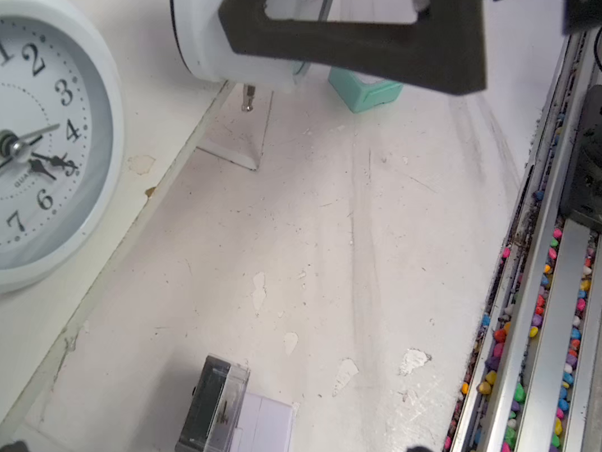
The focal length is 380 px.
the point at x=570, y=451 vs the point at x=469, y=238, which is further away the point at x=469, y=238
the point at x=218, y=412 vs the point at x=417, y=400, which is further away the point at x=417, y=400
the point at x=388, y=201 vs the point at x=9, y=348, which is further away the point at x=388, y=201
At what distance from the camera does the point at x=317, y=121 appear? approx. 0.44 metres
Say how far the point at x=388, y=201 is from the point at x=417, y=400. approx. 0.17 metres
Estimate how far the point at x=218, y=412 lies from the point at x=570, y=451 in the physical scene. approx. 0.27 metres
